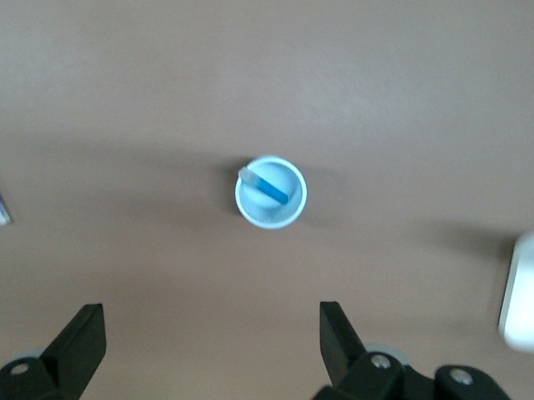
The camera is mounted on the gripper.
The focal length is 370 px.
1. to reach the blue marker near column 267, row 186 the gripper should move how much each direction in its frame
right by 2 in / up by 0 in / forward by 13 in
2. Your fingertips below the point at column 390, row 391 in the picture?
no
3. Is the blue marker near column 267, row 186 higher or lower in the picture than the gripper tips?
higher
